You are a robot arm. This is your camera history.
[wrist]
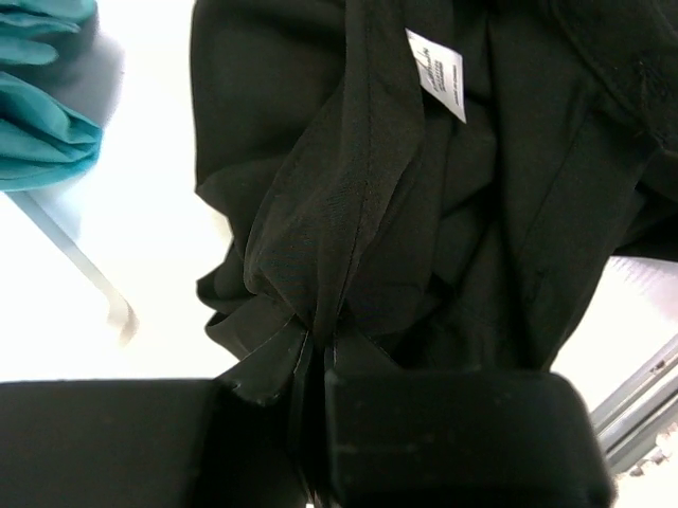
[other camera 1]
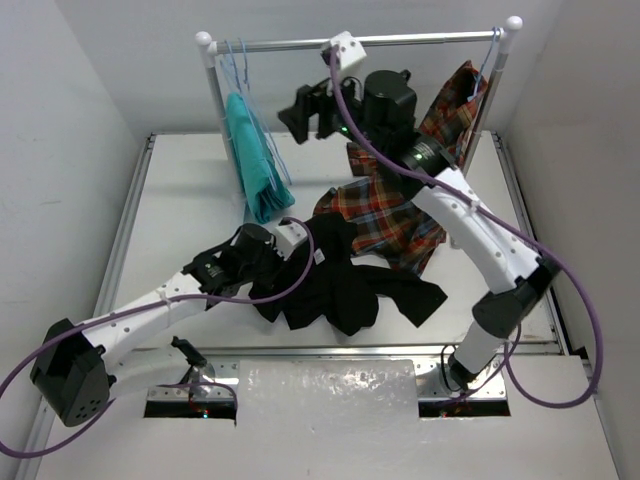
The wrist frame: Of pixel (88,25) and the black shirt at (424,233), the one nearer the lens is the black shirt at (424,233).
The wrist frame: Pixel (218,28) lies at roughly 19.4 centimeters from the camera.
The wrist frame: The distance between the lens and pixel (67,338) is 28.4 centimeters.
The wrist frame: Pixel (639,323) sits 23.5 centimeters from the camera.
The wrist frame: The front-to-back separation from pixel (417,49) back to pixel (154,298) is 11.6 centimeters.
